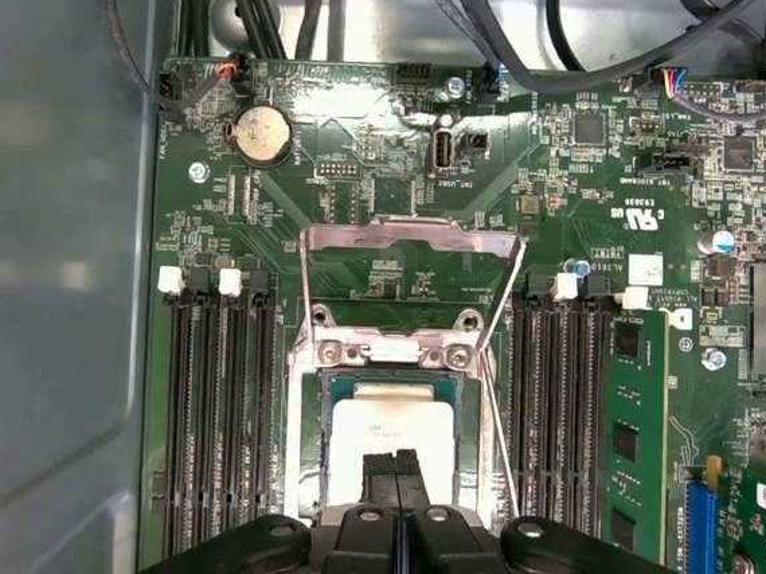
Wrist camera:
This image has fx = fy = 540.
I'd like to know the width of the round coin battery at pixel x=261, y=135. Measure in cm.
2.4 centimetres
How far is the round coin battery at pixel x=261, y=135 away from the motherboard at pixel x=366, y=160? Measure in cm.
3.9 centimetres
